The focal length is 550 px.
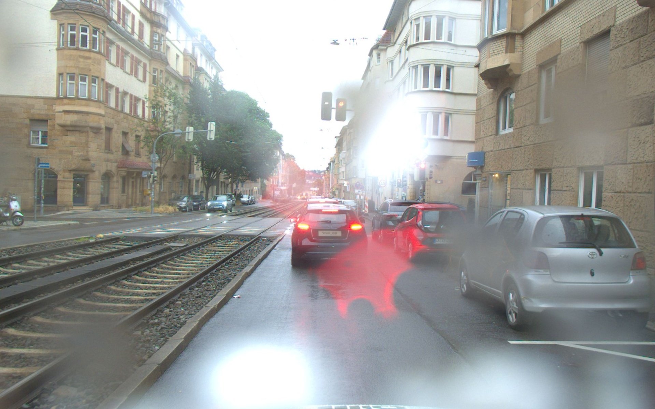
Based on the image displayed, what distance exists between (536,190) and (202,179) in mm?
64927

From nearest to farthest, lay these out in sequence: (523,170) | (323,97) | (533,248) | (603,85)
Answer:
(533,248)
(603,85)
(523,170)
(323,97)

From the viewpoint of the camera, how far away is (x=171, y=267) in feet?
41.6

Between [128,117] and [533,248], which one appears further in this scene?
[128,117]

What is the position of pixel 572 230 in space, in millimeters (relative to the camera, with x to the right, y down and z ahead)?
(3313, 382, 7617)

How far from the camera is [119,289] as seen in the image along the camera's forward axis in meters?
9.56

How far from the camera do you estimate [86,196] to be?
40.2 meters

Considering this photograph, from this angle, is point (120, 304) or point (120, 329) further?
point (120, 304)

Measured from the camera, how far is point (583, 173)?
14751 mm

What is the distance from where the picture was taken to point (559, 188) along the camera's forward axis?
1583cm

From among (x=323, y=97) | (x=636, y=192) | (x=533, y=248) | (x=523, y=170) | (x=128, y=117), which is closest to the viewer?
(x=533, y=248)

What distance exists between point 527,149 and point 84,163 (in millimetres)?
31639

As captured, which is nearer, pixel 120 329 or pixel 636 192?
pixel 120 329

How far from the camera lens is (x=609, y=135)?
13.2 m

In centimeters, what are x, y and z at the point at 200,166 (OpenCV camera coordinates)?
(-1494, -378, 6224)

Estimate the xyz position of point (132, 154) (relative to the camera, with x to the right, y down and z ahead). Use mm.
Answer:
(-17319, -3850, 47627)

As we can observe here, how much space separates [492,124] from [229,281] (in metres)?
15.5

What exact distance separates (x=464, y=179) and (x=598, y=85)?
28361mm

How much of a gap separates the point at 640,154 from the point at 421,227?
5.16 metres

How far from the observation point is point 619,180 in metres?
12.7

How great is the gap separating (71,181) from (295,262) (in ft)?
104

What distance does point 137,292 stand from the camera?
31.4 ft

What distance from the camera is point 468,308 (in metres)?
8.13
